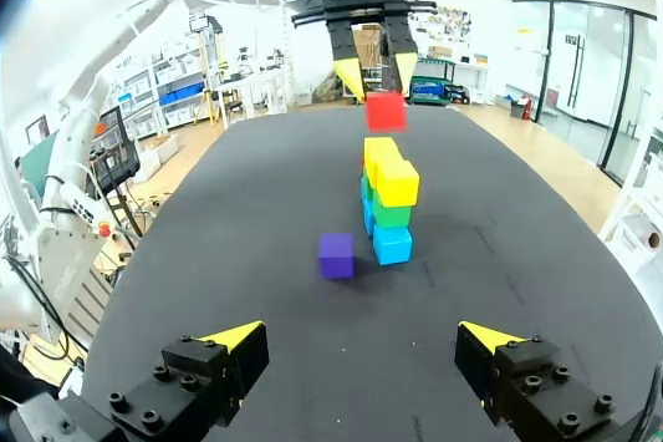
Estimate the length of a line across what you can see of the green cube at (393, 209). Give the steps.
Physical span: about 3.4 cm
Endpoints: (373, 209), (411, 209)
Apparent span = 411 - 373 = 38 px
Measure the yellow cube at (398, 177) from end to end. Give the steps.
Physical span: about 4.2 cm
Endpoints: (398, 159), (398, 207)
Apparent span = 207 - 159 = 48 px
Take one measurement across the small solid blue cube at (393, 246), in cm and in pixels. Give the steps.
Physical span: about 3.4 cm
Endpoints: (393, 228), (393, 263)
Apparent span = 263 - 228 = 35 px
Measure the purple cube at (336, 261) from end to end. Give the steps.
Physical span: about 4.1 cm
Endpoints: (336, 233), (336, 278)
Apparent span = 278 - 233 = 45 px
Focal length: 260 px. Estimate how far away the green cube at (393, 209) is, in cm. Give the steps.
Depth = focal length * physical span / apparent span = 260 * 3.4 / 38 = 23.3 cm
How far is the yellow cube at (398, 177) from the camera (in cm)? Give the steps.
Depth = focal length * physical span / apparent span = 260 * 4.2 / 48 = 22.8 cm
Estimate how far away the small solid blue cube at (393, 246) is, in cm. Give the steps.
Depth = focal length * physical span / apparent span = 260 * 3.4 / 35 = 25.3 cm
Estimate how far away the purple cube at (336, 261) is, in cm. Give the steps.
Depth = focal length * physical span / apparent span = 260 * 4.1 / 45 = 23.7 cm
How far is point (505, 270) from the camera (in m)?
0.250
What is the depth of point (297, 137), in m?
0.519
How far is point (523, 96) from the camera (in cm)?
385.2
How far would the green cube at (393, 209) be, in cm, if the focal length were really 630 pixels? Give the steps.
Depth = focal length * physical span / apparent span = 630 * 3.4 / 38 = 56.4 cm
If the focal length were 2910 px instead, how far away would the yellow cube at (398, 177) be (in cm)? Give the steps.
Depth = focal length * physical span / apparent span = 2910 * 4.2 / 48 = 254.6 cm
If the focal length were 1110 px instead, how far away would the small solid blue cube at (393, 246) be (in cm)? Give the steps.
Depth = focal length * physical span / apparent span = 1110 * 3.4 / 35 = 107.8 cm
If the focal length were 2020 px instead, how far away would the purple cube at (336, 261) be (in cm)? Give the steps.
Depth = focal length * physical span / apparent span = 2020 * 4.1 / 45 = 184.0 cm
